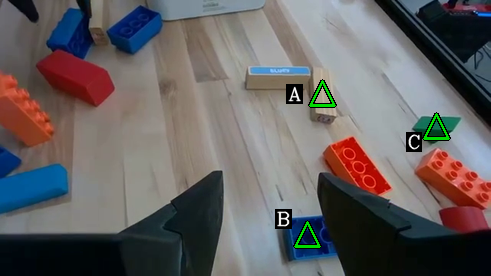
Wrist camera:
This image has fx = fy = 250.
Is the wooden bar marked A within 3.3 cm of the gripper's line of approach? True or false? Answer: False
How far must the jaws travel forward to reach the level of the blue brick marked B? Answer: ~6.8 cm
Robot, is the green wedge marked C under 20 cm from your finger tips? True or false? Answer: False
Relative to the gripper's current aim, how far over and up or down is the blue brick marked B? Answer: 3.6 cm right and 8.9 cm down
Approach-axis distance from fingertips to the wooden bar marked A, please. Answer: ~20.0 cm
